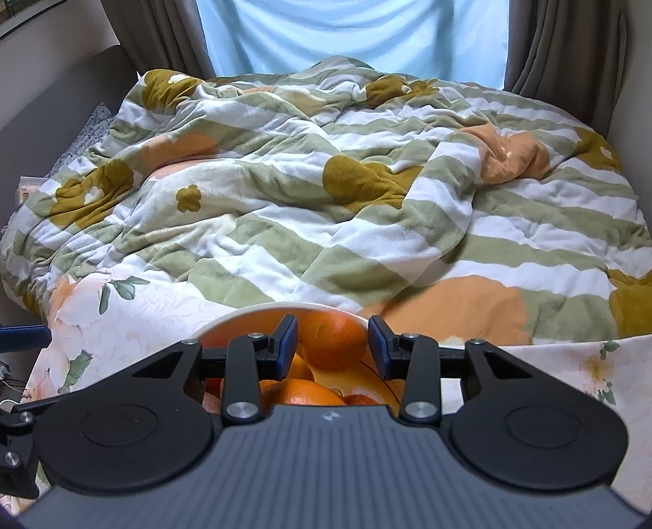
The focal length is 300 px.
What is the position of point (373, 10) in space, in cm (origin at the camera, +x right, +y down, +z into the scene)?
(16.9, -92.9, 89.8)

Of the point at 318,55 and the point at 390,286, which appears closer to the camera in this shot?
the point at 390,286

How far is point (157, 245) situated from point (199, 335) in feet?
1.54

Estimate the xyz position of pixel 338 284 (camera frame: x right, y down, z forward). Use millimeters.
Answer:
(11, 45, 399)

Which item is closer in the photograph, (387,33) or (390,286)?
(390,286)

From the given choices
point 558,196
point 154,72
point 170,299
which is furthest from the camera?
point 154,72

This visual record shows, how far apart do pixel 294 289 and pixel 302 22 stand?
1153 millimetres

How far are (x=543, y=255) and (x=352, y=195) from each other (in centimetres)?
35.3

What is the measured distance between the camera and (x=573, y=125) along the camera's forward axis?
25.13 inches

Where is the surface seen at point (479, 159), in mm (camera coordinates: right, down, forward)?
(291, -177, 521)

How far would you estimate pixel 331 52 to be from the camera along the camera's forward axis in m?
1.08

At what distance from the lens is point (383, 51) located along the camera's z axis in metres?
1.02

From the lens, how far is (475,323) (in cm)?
33.6

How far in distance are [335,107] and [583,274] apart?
2.367 feet

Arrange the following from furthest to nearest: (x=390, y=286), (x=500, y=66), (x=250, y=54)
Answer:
(x=250, y=54)
(x=500, y=66)
(x=390, y=286)

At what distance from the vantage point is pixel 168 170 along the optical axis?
0.66 meters

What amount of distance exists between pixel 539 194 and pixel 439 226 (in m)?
0.30

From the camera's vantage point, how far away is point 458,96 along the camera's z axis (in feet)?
2.44

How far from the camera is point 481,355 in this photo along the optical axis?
0.08 meters

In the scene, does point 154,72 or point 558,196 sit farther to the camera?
point 154,72

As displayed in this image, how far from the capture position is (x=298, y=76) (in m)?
0.92

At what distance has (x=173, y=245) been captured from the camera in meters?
0.56

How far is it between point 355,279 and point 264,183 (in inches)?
11.75
